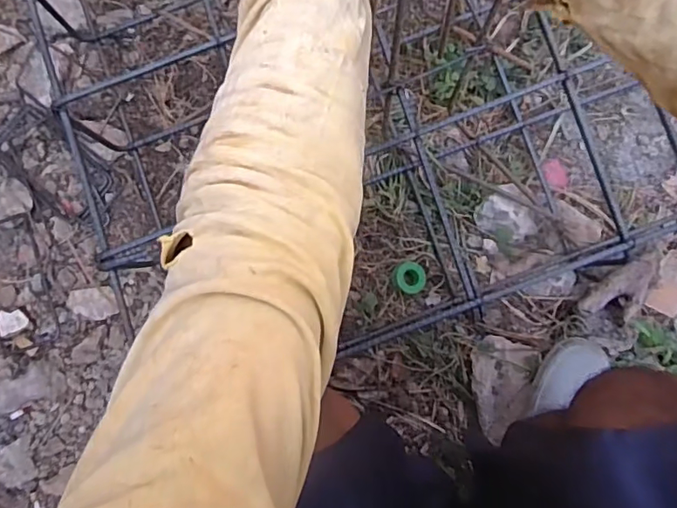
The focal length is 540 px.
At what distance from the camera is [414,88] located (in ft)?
2.642

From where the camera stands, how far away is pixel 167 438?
21.2 centimetres

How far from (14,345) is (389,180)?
1.935 ft

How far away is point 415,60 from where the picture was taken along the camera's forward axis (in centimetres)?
81.6

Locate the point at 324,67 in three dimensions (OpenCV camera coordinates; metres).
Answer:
(-0.008, -0.102, 0.296)

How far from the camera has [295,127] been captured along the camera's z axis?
0.930ft

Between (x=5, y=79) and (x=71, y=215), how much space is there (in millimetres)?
275

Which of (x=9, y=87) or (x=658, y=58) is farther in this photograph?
(x=9, y=87)

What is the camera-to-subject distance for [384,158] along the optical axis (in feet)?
2.605

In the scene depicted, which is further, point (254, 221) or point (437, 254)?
point (437, 254)

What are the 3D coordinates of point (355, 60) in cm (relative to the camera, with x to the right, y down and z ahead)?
(1.0, -11.3, 31.5)

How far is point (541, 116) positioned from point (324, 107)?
0.600 m

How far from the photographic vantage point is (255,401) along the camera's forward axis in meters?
0.225

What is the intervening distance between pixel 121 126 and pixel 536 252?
25.40 inches

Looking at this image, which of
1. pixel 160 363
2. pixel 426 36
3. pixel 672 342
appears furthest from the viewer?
pixel 426 36

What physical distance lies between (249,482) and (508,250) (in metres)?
0.629

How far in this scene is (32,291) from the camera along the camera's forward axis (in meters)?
0.786

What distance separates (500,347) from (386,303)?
6.48 inches

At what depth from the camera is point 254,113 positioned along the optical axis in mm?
280

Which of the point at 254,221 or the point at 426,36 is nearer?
the point at 254,221

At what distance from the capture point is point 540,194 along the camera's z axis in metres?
0.780

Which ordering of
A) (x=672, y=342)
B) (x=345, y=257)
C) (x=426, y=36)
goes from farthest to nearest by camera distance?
(x=426, y=36)
(x=672, y=342)
(x=345, y=257)

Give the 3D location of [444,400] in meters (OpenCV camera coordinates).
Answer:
(0.144, 0.198, 0.730)
